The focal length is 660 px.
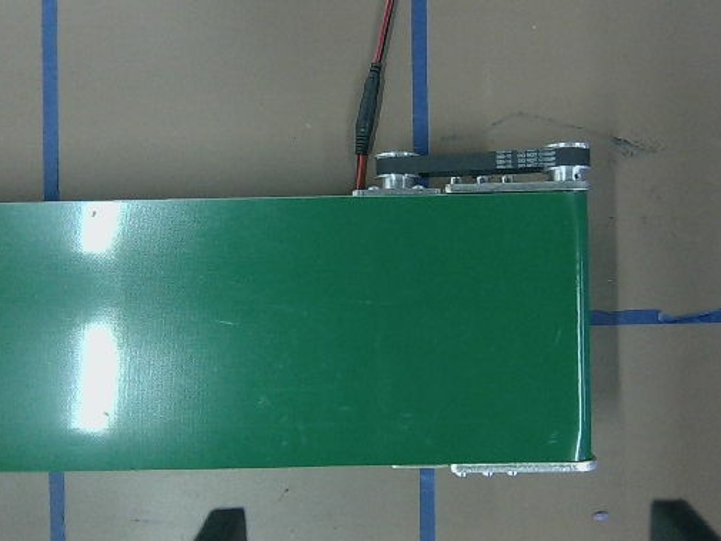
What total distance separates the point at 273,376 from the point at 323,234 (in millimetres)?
84

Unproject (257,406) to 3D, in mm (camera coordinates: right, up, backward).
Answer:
(-57, -75, -371)

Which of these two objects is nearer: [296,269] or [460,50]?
[296,269]

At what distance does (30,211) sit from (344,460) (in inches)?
8.75

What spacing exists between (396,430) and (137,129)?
0.841 ft

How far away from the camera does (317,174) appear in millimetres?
435

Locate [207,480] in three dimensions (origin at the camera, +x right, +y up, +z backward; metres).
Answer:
(-0.100, -0.139, -0.442)

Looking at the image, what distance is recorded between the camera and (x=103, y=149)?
0.442 metres

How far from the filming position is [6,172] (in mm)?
445

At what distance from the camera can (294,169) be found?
436 mm

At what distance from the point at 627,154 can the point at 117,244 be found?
32.0 cm

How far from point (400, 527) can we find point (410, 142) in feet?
0.834

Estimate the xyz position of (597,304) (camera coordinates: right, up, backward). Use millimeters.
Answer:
(156, -23, -426)

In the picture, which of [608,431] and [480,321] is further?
[608,431]

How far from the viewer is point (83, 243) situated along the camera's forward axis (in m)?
0.376

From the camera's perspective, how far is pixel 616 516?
42.7 centimetres

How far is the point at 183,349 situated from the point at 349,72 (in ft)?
0.672

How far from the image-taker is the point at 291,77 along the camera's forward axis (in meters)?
0.435

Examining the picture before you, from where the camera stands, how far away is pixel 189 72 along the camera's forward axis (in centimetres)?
43.9

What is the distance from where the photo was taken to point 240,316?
372 millimetres

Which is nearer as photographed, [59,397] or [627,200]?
[59,397]
